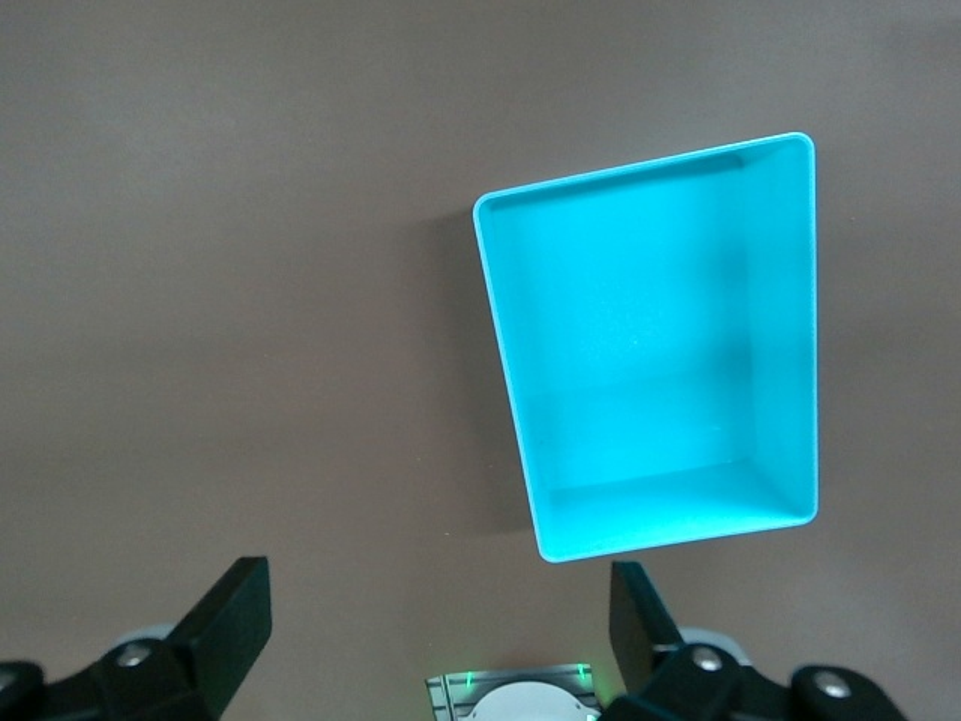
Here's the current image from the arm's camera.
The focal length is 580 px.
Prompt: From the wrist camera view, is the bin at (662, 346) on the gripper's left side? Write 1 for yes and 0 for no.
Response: 0

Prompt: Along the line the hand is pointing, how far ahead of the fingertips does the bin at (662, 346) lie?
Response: 389 mm

